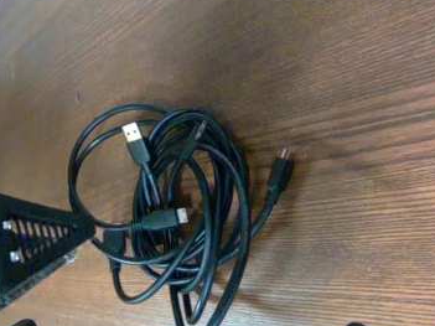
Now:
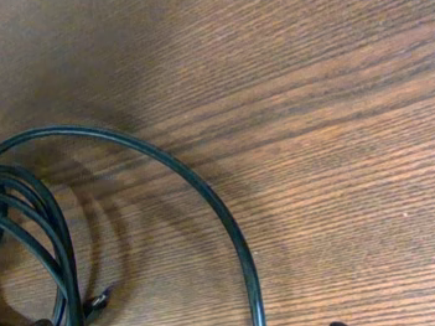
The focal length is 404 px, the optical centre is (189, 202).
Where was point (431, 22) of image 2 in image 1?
out of view
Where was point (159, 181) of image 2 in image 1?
[429, 143]
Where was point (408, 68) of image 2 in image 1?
out of view
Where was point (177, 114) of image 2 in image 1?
out of view
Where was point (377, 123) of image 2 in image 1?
out of view
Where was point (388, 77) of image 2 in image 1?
out of view
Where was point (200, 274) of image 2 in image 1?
out of view
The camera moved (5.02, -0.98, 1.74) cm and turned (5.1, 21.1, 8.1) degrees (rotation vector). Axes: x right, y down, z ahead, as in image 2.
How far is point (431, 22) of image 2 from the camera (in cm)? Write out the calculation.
Same point in image 1: out of view, so can't triangulate
Depth: about 15.6 cm
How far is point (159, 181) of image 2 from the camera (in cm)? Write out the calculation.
Same point in image 1: (429, 143)
Lens distortion: small
With the camera's turn undone = (429, 143) rotated by (-5.1, -21.1, -8.1) degrees = (250, 166)
Parallax in x = 250 - 159 = 91 px
Pixels from centre = 250 - 189 = 61 px
Depth = (focal length * move right - pixels from centre * move ahead) / parallax = (404 * 5.02 - 61 * 1.74) / 91 = (2028.08 - 106.14) / 91 = 1921.94 / 91 = 21.1 cm
